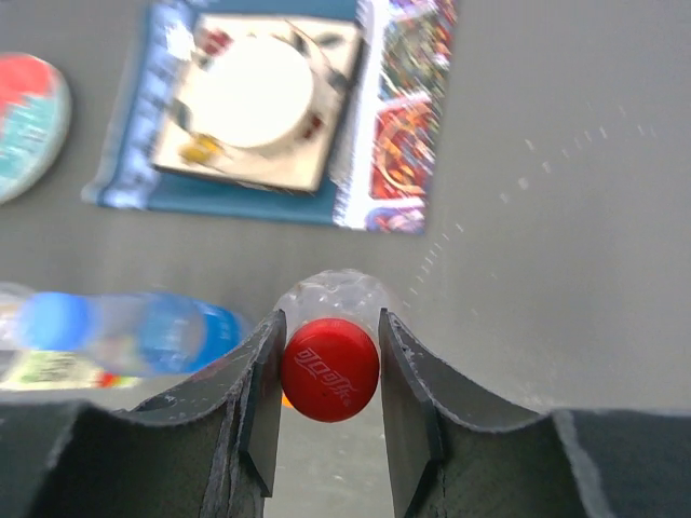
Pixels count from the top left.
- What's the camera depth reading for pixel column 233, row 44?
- Somewhere near 51.1 centimeters.
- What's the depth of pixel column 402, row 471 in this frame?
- It's 9.5 centimeters away.
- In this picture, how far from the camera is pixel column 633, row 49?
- Its depth is about 41.9 centimeters.
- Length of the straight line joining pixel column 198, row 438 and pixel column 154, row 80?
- It's about 59.9 centimeters.
